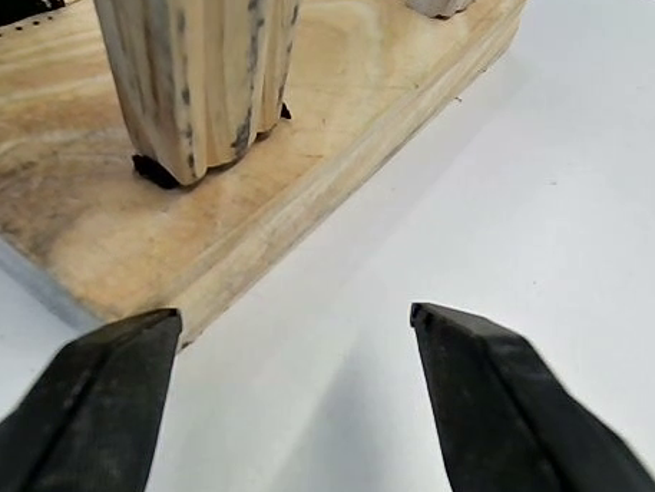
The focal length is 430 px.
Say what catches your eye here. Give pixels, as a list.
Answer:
- thick leg [202,49]

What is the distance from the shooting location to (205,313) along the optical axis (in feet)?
0.394

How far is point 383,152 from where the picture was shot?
17.4 centimetres

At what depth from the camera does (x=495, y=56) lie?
0.241 m

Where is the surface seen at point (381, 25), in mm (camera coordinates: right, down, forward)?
(24, -96, 198)

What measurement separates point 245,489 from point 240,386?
0.025 metres

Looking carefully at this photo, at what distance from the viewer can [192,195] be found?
0.390ft

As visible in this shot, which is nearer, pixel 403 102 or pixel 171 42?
pixel 171 42

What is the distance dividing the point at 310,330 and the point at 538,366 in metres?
0.073

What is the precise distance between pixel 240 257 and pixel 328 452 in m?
0.056

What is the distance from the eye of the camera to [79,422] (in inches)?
2.26

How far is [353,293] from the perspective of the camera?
140mm

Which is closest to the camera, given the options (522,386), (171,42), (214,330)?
(522,386)

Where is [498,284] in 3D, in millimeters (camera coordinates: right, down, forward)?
(58, 13, 149)

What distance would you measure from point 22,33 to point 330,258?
140 millimetres

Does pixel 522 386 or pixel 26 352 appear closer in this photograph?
pixel 522 386

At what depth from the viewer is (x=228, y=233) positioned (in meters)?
0.113

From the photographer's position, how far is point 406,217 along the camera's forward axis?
0.540ft
